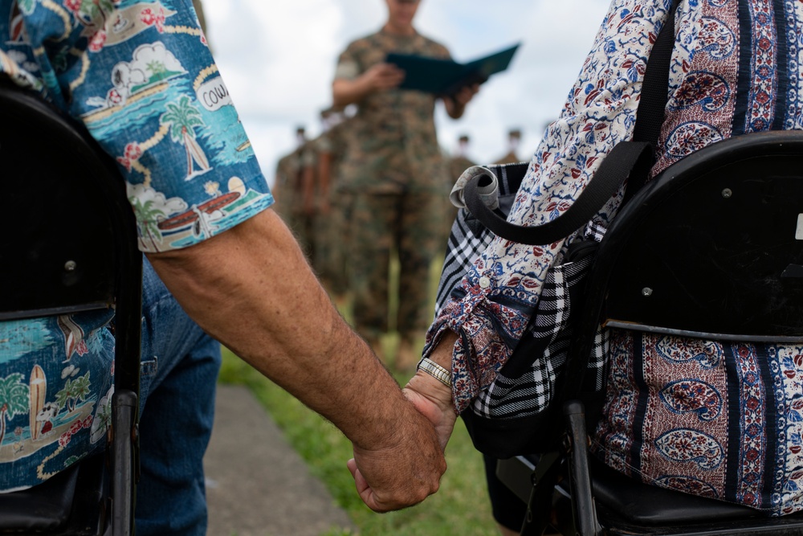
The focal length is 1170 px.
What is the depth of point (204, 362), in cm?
260.3
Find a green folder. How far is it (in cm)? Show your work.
Pixel: (448, 71)
Edge pixels: (389, 63), (509, 64)
Size in the image = √((509 − 389)² + (64 − 63)²) = 120 px
Actual size ≈ 45.5 cm
Distance = focal length × actual size / size in the image = 1170 × 45.5 / 120 = 443.6 cm
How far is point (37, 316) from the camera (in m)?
2.02
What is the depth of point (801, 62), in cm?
216.1
